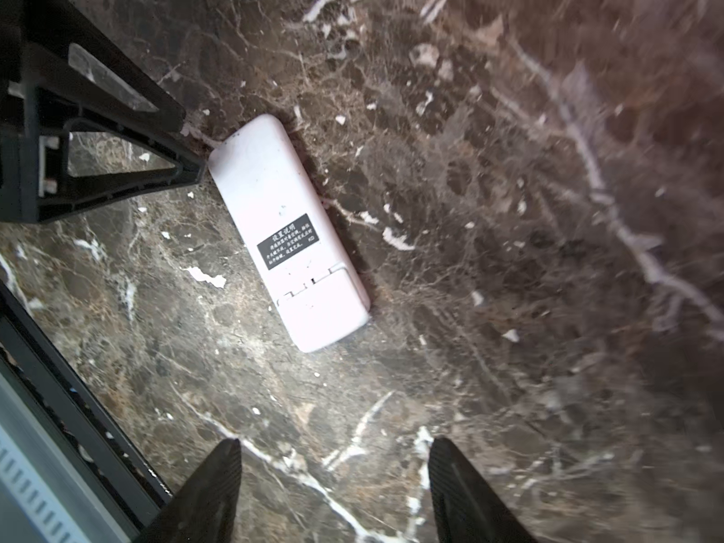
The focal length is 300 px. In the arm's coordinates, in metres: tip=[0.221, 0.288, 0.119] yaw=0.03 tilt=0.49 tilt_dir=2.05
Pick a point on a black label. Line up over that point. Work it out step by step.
Black label: pixel (297, 234)
Going straight down, the gripper lands at: (366, 359)
Offset right in the image ≈ -0.040 m
Offset up in the image ≈ 0.075 m
Image right, in the arm's axes = (cos(yaw), sin(yaw)) = (cos(0.03), sin(0.03)) = (1.000, 0.030)
Image up, in the arm's axes = (-sin(yaw), cos(yaw)) = (-0.030, 1.000)
Move = offset right × image right + offset up × image up = -0.040 × (1.000, 0.030) + 0.075 × (-0.030, 1.000) = (-0.042, 0.074) m
New position = tip + move = (0.221, 0.288) + (-0.042, 0.074) = (0.179, 0.362) m
Distance to move = √((-0.042)² + 0.074²) = 0.085 m
Lined up before moving (within 0.02 m)? 0.085 ≥ 0.02, so no
